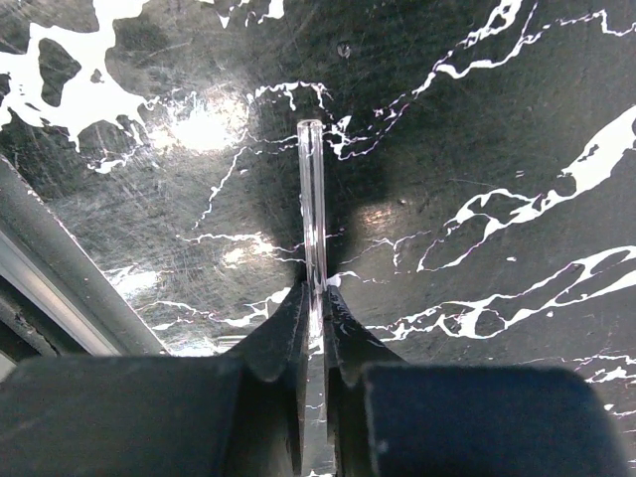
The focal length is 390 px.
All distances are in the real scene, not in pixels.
Between the point at (x=426, y=227) and the point at (x=243, y=194), the distance is 63 mm.
Relative to the camera, the point at (x=34, y=315) sits at a depth of 160 mm.
The point at (x=585, y=100) sits 108 mm from the camera.
The distance from the camera to the point at (x=535, y=318) is 162 mm.
In the depth comparison of the point at (x=426, y=227) and the point at (x=288, y=122), the closer one is the point at (x=288, y=122).
Of the point at (x=243, y=194) and the point at (x=101, y=65), the one nearer the lens is the point at (x=101, y=65).
